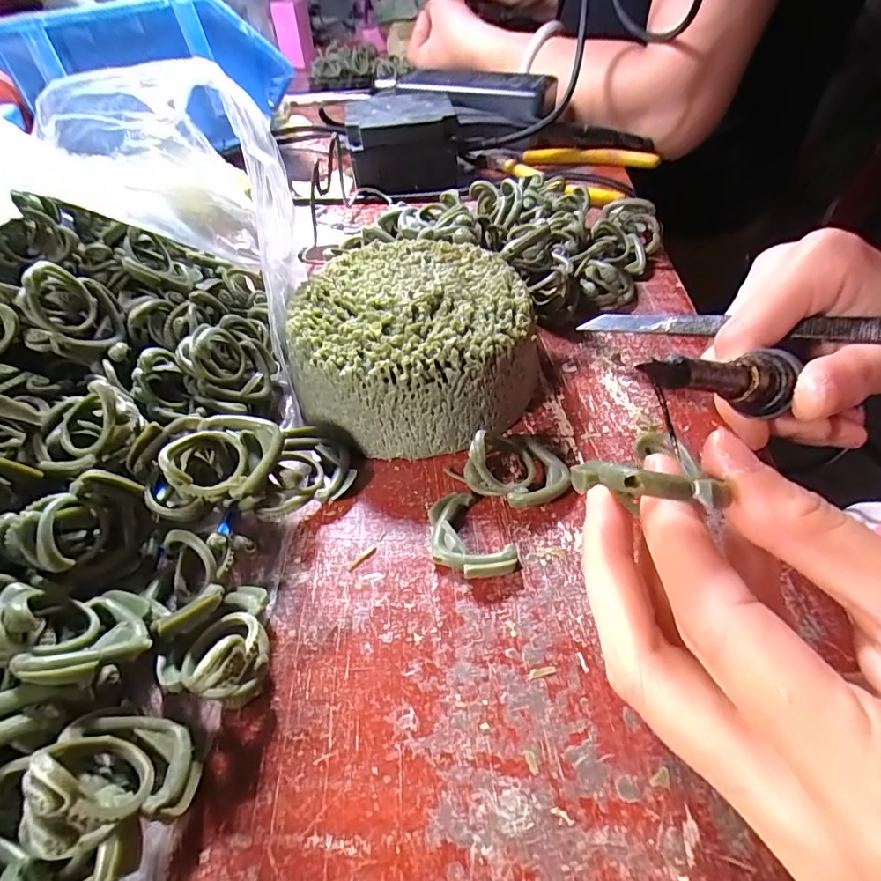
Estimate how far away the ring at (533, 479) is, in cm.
18.2
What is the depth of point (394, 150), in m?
0.351
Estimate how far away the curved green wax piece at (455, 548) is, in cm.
17.2
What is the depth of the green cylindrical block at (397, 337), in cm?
21.5
